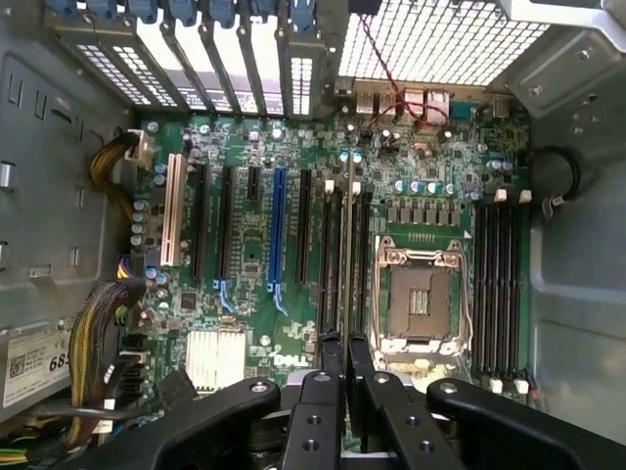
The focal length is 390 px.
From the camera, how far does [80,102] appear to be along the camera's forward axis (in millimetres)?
238

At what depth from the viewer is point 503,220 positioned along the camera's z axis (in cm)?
30.9

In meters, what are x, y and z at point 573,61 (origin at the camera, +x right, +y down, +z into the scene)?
(0.146, -0.099, 0.213)

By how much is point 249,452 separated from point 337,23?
196 mm

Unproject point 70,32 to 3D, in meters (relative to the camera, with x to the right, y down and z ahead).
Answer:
(-0.128, -0.110, 0.202)

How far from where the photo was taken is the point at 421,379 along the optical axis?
30.1cm

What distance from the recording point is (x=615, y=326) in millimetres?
227

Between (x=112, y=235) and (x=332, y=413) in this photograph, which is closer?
(x=332, y=413)

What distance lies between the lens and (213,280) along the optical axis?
30.3 cm

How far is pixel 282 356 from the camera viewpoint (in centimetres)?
30.1

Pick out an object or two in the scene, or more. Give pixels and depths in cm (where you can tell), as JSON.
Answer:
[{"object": "ram", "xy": [350, 245]}, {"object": "CPU socket", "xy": [419, 299], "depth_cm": 30.6}]

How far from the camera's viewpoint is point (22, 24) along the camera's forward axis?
187 millimetres

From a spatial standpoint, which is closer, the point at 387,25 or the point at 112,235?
the point at 387,25

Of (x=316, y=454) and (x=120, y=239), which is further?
(x=120, y=239)

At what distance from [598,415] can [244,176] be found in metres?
0.290

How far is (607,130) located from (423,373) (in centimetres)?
20.9

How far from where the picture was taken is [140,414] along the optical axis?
0.227 meters

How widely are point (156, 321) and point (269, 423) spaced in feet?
0.756
